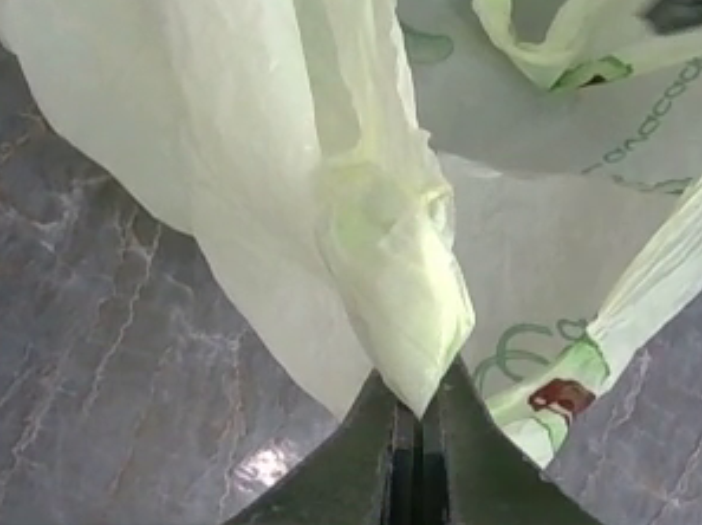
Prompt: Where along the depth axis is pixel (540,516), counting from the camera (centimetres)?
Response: That's 8.3 cm.

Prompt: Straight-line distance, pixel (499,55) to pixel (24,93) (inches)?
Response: That's roughly 7.3 in.

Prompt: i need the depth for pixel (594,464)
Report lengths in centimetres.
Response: That's 37.7 cm.

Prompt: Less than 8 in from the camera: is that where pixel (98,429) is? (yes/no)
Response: no

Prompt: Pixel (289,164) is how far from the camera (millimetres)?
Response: Roughly 150 mm from the viewpoint.

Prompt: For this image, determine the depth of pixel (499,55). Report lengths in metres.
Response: Close to 0.384 m.

